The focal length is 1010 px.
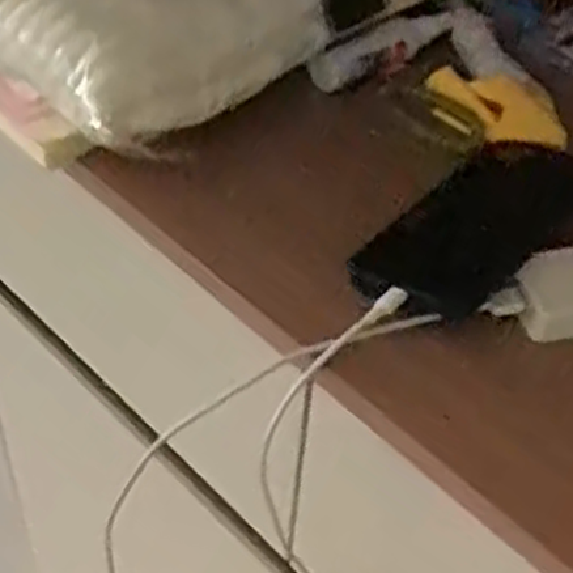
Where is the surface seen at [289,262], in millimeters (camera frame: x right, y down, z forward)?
(2, -17, 730)

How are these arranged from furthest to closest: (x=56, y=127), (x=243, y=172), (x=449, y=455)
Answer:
(x=243, y=172), (x=56, y=127), (x=449, y=455)

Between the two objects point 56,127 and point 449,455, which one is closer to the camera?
point 449,455

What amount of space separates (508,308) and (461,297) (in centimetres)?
2.6

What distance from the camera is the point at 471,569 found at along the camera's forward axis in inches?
25.26

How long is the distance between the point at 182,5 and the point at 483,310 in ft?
0.822

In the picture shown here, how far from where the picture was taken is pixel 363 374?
522 millimetres

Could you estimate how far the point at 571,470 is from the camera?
0.519 meters

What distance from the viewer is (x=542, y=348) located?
54.2 cm

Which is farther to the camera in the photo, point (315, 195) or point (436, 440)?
point (315, 195)

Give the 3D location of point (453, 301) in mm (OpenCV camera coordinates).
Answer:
(88, 8, 541)

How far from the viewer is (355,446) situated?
2.100ft

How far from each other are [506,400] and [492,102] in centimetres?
22.2

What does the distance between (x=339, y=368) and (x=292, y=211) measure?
0.719 feet

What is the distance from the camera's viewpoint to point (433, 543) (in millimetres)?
645

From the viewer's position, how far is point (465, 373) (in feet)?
1.747

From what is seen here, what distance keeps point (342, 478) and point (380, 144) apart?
237mm

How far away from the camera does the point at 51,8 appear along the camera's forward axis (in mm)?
603

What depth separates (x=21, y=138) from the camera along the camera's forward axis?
2.112ft

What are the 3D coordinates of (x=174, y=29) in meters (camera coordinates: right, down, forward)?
(-0.065, -0.149, 0.587)

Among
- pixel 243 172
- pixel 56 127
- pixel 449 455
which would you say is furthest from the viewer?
pixel 243 172

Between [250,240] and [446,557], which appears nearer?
[446,557]

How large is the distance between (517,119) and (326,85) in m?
0.129
